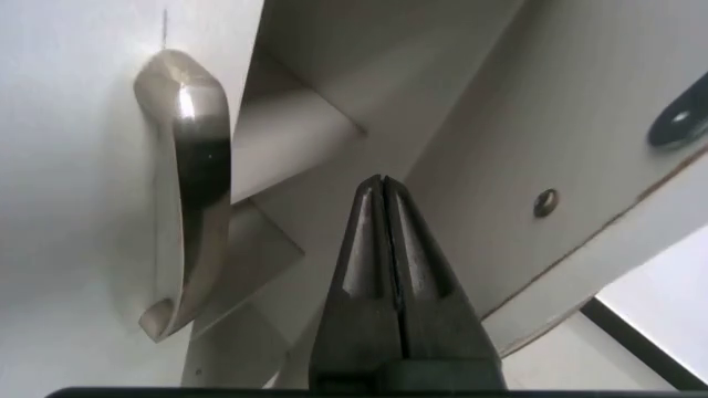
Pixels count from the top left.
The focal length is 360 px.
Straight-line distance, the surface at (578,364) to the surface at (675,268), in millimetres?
Roughly 330 mm in a straight line.
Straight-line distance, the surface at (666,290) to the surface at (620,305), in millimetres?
Roughly 113 mm in a straight line.
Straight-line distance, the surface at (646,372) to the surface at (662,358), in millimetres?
Roughly 52 mm in a straight line.
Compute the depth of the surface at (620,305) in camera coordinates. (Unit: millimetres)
947 mm or so.
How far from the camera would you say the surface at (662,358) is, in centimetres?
91.7 cm from the camera.
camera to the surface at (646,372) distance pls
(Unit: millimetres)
About 930 mm from the camera.
